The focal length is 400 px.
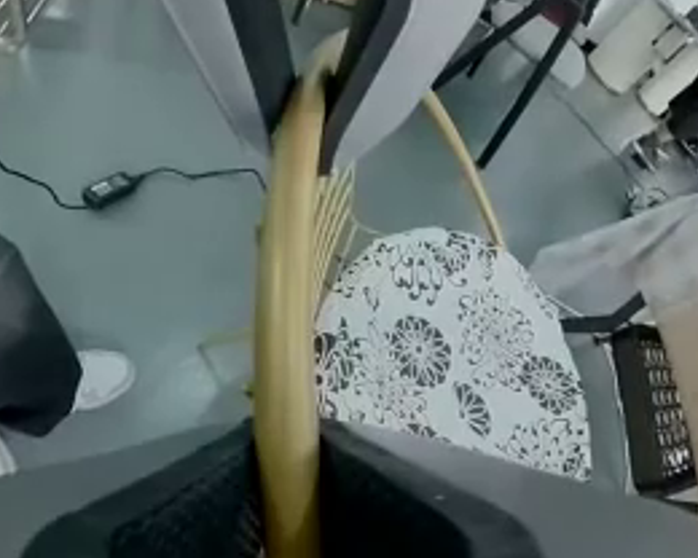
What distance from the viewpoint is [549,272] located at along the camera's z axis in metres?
0.909

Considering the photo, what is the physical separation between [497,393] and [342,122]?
1.375 feet

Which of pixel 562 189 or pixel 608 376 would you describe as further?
pixel 562 189

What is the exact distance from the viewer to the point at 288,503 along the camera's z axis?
0.097 meters

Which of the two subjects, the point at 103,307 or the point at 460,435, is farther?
the point at 103,307

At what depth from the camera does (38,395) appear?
50.2 centimetres

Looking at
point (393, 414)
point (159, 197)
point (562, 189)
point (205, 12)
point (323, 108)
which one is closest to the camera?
point (205, 12)

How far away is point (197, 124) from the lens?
38.17 inches

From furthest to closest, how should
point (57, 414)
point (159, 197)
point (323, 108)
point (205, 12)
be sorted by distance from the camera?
point (159, 197)
point (57, 414)
point (323, 108)
point (205, 12)

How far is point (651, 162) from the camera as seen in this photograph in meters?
2.419

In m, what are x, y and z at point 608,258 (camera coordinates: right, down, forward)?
(0.539, -0.029, 0.789)

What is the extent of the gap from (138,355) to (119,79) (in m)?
0.766

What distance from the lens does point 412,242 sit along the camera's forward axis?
0.462 m

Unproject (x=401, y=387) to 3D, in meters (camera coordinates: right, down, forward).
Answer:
(0.053, 0.109, 0.407)

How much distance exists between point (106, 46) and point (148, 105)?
0.285 m

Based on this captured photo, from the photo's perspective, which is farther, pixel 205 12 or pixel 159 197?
pixel 159 197

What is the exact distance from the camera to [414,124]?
134.0 cm

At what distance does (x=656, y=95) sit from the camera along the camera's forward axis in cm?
283.2

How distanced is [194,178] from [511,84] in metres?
1.721

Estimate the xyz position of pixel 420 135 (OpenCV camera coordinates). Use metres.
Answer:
(0.252, -0.485, 1.331)

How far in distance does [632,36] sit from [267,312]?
11.615 feet

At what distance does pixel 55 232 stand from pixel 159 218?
23.6cm

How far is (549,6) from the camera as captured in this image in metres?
0.958
